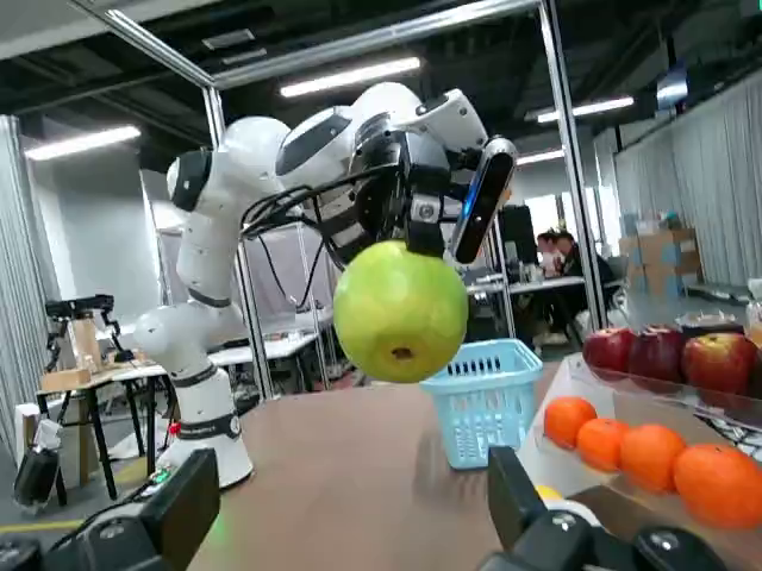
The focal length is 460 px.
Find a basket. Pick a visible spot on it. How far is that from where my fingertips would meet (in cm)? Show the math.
Where the fingertips would meet: at (357, 448), depth ≈ 15.6 cm
Basket: at (487, 401), depth ≈ 82.9 cm
Ahead = object depth − fingertip depth = 82.9 − 15.6 = 67.3 cm
Right of the fingertips ≈ 19.7 cm
Down from the fingertips ≈ 15.1 cm
Straight-line distance = √(ahead² + right² + down²) = √(67.3² + 19.7² + 15.1²) = 71.7 cm
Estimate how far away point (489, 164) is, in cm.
37.8
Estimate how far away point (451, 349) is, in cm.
35.1
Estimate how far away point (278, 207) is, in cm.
44.7
